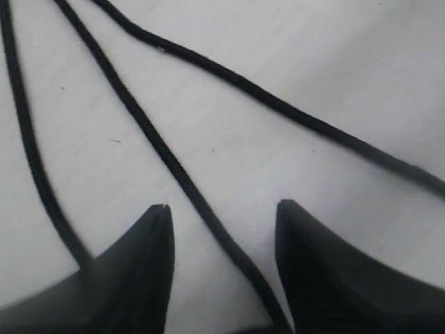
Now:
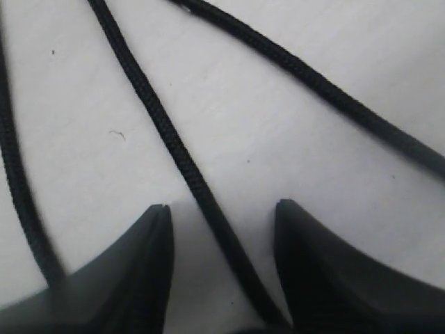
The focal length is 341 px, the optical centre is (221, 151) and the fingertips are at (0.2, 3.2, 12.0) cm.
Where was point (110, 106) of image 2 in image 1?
[109, 123]
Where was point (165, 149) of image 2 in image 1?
[154, 152]
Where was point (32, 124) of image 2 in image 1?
[49, 141]
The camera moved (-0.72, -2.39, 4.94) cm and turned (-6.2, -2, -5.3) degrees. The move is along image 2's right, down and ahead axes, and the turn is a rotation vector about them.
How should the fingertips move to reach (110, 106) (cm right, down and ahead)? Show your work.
In image 1: (109, 123)
Lens distortion: small
Without the rotation = (109, 123) rotated by (6.2, 2, 5.3) degrees = (125, 76)
Shift in y = 76 - 106 = -30 px
Pixels from centre = 76 - 151 = -75 px
Depth = (focal length · move down - pixels from centre · move ahead) / shift = (341 · (-2.39) - (-75) · 4.94) / (-30) = (-814.99 - (-370.5)) / (-30) = -444.49 / (-30) = 14.8 cm
Right of the camera = (x - centre x) · depth / focal length = (110 - 221) · 14.8 / 341 = -4.8 cm
Down from the camera = (y - centre y) · depth / focal length = (106 - 151) · 14.8 / 341 = -2.0 cm
Offset = (right, down, depth) - fingertips = (-4.8, -2.0, 14.8) - (0.2, 3.2, 12.0) = (-5.0, -5.2, 2.8) cm
Between the fingers? no
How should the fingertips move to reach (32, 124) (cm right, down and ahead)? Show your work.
In image 1: (49, 141)
Lens distortion: small
Without the rotation = (49, 141) rotated by (6.2, 2, 5.3) degrees = (65, 89)
Shift in y = 89 - 124 = -35 px
Pixels from centre = 89 - 151 = -62 px
Depth = (focal length · move down - pixels from centre · move ahead) / shift = (341 · (-2.39) - (-62) · 4.94) / (-35) = (-814.99 - (-306.28)) / (-35) = -508.71 / (-35) = 14.5 cm
Right of the camera = (x - centre x) · depth / focal length = (32 - 221) · 14.5 / 341 = -8.0 cm
Down from the camera = (y - centre y) · depth / focal length = (124 - 151) · 14.5 / 341 = -1.1 cm
Offset = (right, down, depth) - fingertips = (-8.0, -1.1, 14.5) - (0.2, 3.2, 12.0) = (-8.2, -4.3, 2.5) cm
Between the fingers? no
